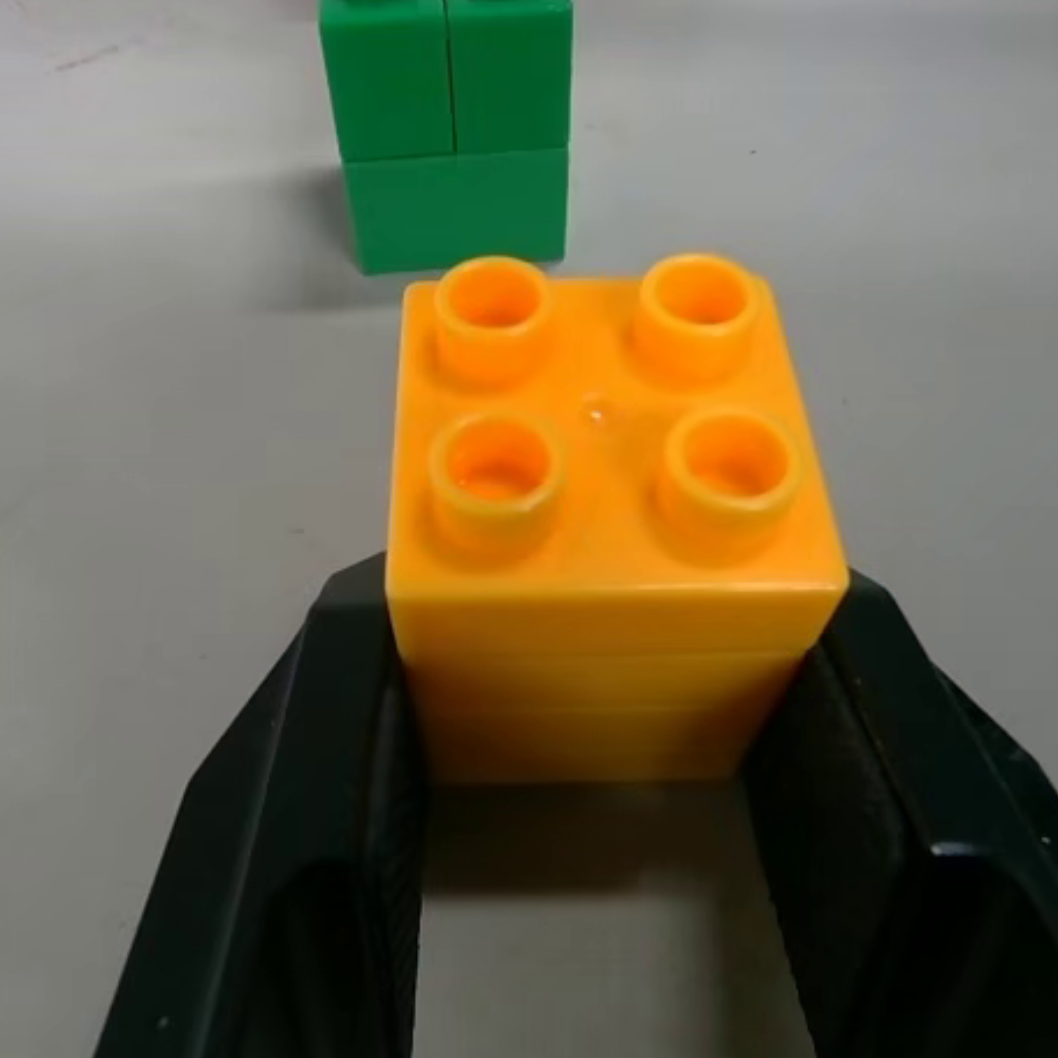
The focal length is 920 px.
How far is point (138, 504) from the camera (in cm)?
11.2
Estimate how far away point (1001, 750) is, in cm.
6.4
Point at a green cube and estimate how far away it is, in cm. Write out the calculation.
Position in the image: (383, 24)
Edges: (326, 64), (446, 56)
Size in the image = √((446 − 326)² + (64 − 56)²) = 120 px
Physical size ≈ 1.5 cm
Distance = focal length × physical size / size in the image = 920 × 1.5 / 120 = 11.5 cm
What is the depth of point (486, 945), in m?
0.079
